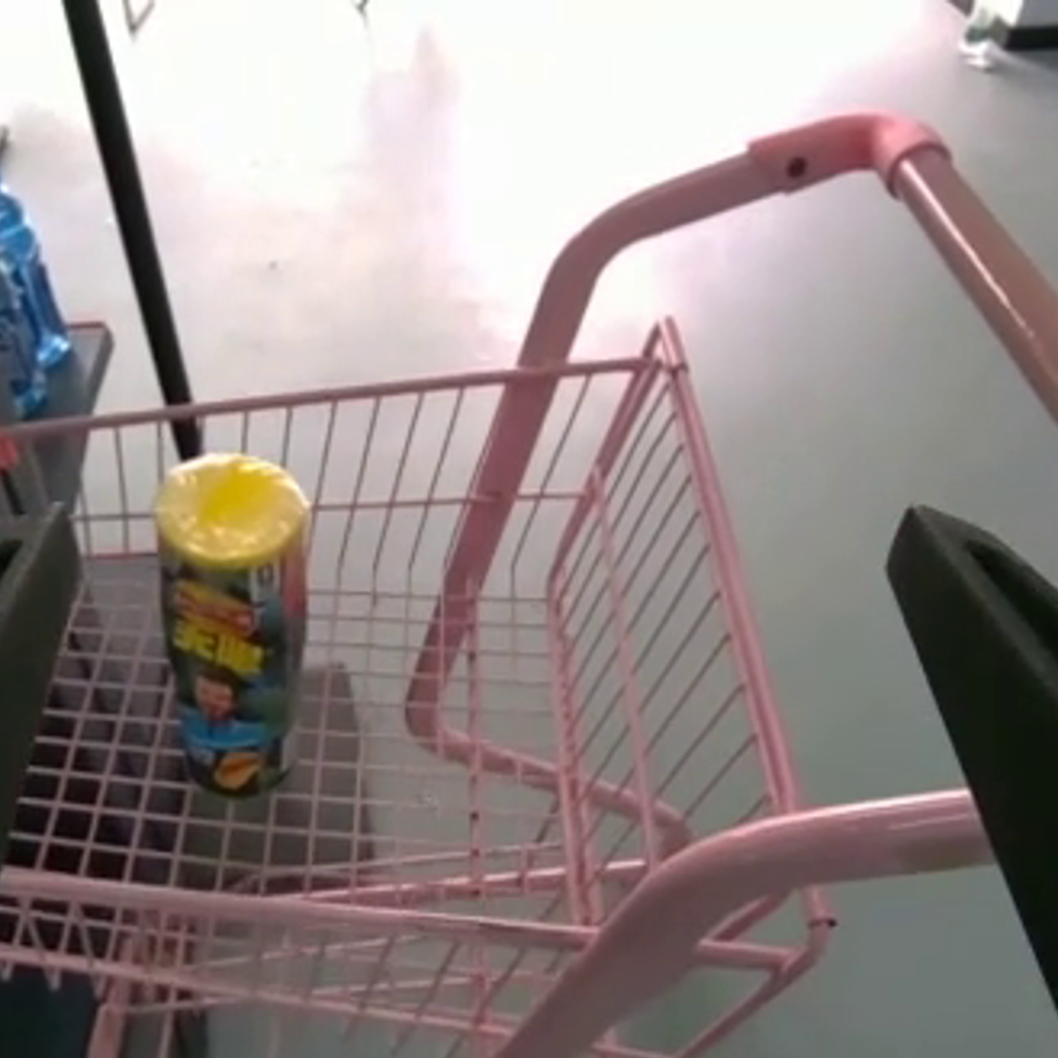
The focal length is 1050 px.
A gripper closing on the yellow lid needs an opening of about 2.7 in.
